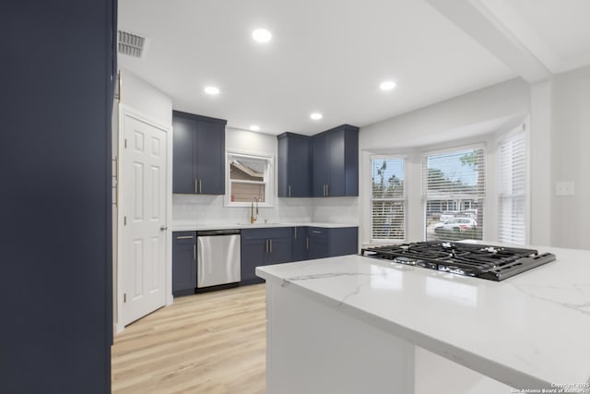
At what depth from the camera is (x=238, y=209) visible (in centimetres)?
481

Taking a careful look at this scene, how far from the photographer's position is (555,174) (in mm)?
2611

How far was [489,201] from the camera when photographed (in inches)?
145

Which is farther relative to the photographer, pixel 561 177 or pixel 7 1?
pixel 561 177

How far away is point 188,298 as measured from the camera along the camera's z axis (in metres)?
3.66

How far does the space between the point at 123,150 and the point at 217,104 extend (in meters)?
1.36

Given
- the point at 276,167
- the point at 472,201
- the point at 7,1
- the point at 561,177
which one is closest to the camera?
the point at 7,1

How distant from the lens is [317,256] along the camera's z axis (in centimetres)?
467

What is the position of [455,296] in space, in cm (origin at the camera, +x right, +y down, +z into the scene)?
(44, 27, 78)

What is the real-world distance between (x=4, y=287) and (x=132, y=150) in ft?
8.62

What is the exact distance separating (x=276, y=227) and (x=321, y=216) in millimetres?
1253

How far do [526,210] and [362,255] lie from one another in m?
2.42

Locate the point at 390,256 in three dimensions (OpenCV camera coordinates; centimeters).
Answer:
(44, 28, 132)

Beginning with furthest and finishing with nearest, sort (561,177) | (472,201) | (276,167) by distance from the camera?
(276,167) > (472,201) > (561,177)

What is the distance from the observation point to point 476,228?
3832 mm

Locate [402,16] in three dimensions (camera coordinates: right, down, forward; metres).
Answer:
(0.75, -1.26, 2.00)

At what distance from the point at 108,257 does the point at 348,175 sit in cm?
418

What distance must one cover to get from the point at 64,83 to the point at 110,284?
0.50 m

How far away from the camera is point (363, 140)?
470 cm

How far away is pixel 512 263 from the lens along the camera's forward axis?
116 centimetres

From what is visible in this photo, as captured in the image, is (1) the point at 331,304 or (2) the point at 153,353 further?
(2) the point at 153,353

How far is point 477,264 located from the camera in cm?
111

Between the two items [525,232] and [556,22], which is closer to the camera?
[556,22]
